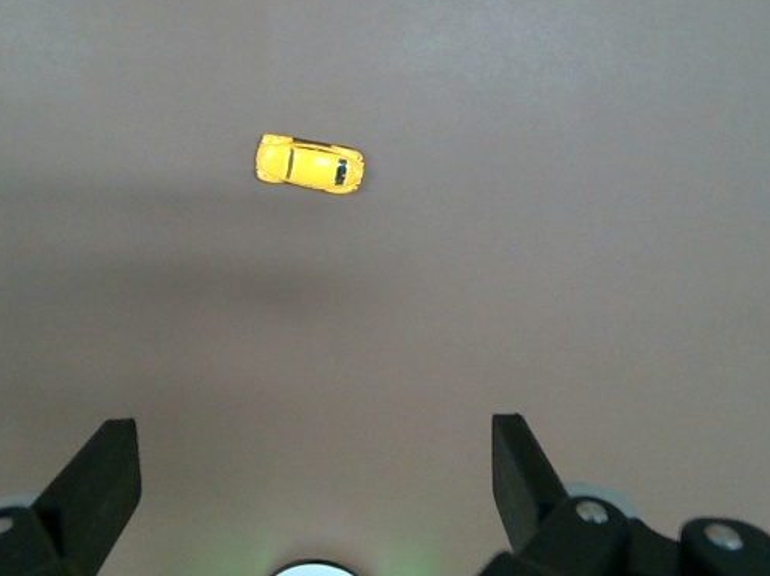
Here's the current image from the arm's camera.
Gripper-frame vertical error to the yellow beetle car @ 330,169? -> up: 47 mm
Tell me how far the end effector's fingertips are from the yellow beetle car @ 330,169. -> ~421 mm
